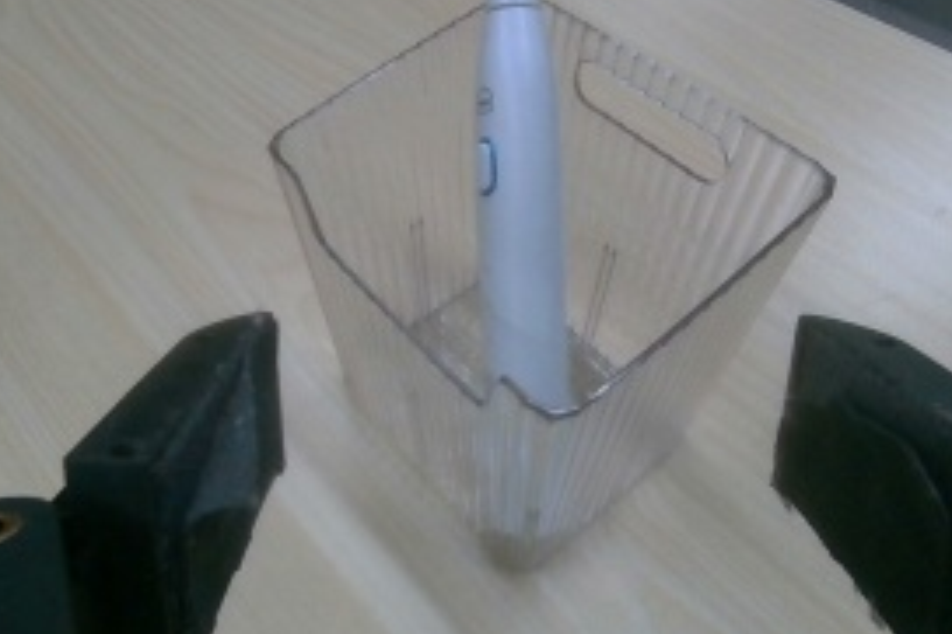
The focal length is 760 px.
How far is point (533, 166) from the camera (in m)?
0.209
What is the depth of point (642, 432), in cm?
19.6
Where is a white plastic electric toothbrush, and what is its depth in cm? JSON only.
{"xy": [519, 225], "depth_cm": 21.0}
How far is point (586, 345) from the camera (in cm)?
28.1
